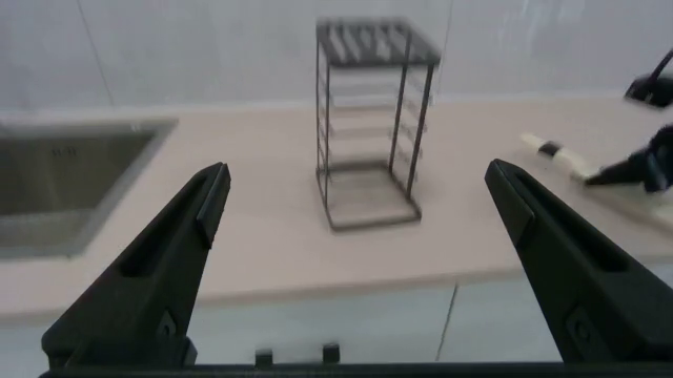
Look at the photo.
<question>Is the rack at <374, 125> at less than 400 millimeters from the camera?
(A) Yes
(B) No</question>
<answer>(B) No</answer>
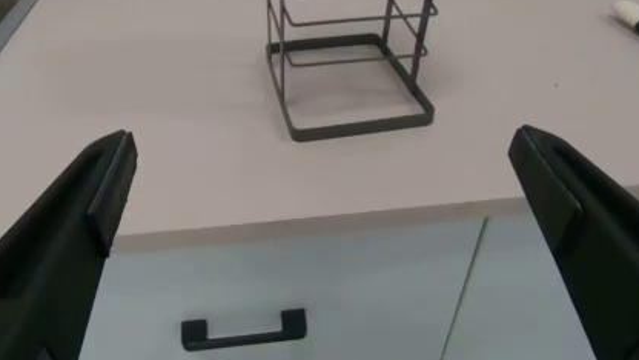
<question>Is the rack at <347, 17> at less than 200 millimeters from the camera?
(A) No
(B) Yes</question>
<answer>(A) No</answer>
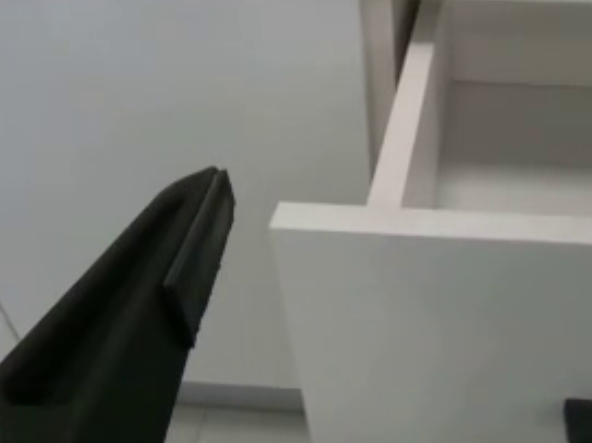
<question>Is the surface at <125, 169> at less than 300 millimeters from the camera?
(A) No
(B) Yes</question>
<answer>(A) No</answer>
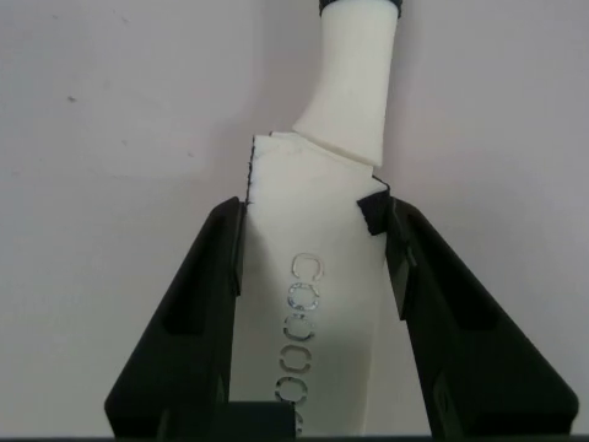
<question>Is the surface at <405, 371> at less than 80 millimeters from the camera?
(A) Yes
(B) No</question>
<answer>(B) No</answer>
